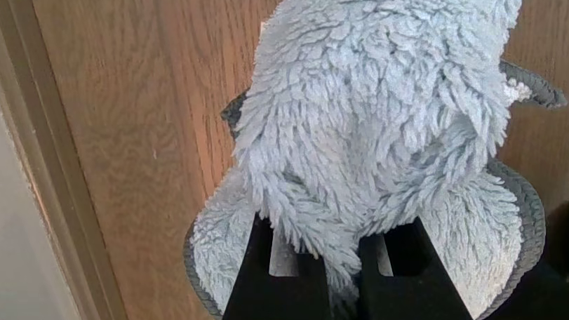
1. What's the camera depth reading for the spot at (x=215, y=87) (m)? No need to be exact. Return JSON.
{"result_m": 0.47}
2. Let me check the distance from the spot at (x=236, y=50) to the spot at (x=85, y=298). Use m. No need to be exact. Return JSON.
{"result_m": 0.34}
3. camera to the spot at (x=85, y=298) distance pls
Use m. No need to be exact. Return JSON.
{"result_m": 0.54}
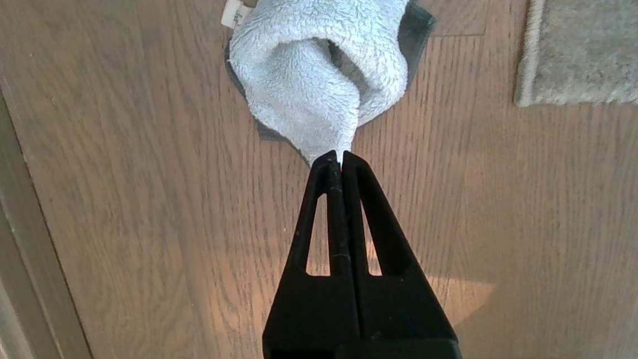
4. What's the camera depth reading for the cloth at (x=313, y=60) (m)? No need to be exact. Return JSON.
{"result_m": 0.20}
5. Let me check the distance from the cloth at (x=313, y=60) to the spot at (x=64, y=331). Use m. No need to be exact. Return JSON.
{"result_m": 0.34}
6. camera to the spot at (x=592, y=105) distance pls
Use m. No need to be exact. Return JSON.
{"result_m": 0.29}
